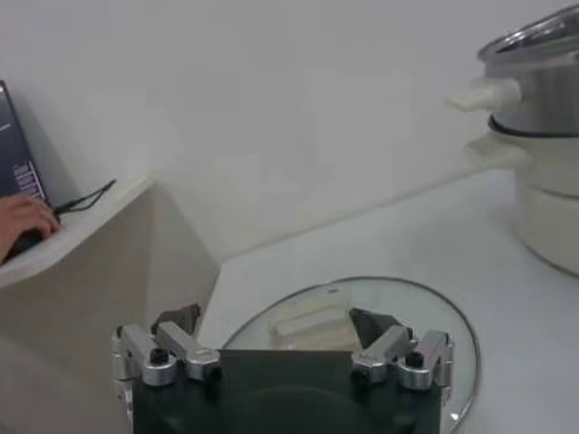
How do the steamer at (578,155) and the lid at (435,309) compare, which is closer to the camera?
The steamer.

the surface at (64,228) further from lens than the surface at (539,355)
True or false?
True.

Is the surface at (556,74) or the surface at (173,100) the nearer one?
The surface at (556,74).

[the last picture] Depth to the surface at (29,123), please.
25.8 inches.

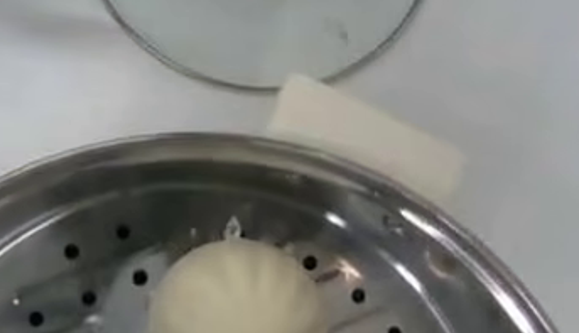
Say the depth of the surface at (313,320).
8.6 inches.

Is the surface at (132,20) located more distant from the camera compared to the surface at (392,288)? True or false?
True.

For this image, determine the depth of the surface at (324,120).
8.9 inches.

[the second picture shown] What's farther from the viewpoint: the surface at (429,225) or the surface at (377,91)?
The surface at (377,91).

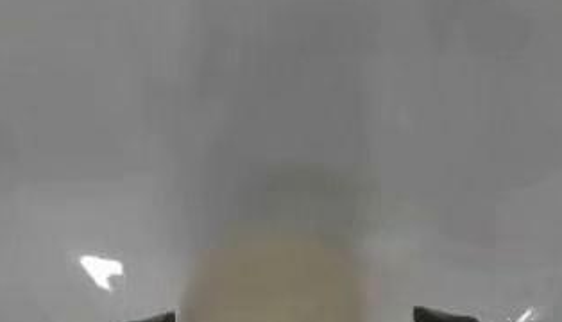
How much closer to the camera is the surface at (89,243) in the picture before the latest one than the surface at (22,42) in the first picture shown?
14.8 inches.

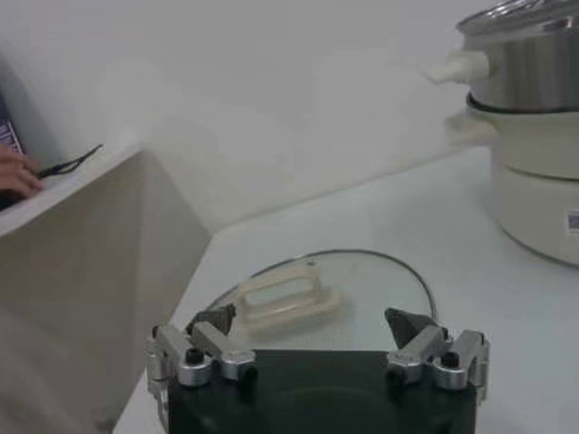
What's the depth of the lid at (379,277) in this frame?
16.5 inches.

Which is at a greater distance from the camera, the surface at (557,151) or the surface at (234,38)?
The surface at (234,38).

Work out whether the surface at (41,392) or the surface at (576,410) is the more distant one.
The surface at (41,392).

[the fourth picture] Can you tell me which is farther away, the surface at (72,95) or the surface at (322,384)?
The surface at (72,95).

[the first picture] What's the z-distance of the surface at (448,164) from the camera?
26.6 inches.

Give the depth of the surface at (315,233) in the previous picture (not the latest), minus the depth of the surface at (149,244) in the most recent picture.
-20.1 inches.

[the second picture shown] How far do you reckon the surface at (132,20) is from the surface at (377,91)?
7.6 inches.

